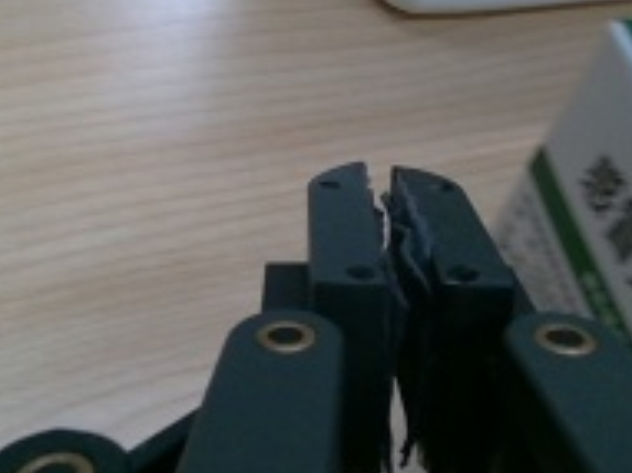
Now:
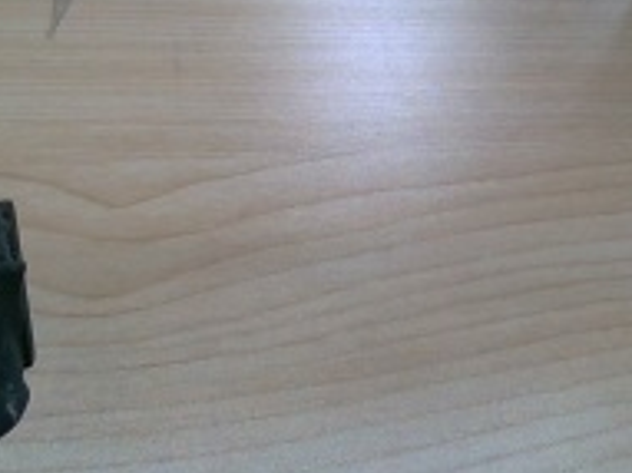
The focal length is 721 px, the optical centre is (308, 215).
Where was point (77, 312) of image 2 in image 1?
out of view
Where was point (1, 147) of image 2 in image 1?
out of view
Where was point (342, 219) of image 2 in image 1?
out of view
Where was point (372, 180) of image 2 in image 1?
out of view
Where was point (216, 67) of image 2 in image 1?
out of view
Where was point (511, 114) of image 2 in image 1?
out of view
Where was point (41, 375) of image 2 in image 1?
out of view
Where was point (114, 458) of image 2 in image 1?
out of view
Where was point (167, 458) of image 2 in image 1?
out of view
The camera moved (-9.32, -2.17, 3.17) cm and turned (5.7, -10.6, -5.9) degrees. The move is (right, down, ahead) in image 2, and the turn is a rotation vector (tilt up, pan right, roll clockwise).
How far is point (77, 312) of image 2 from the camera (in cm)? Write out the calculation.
Match in image 1: out of view, so can't triangulate
Depth: about 14.1 cm
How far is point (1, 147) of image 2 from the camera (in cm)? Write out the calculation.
Match in image 1: out of view, so can't triangulate
Depth: about 17.1 cm
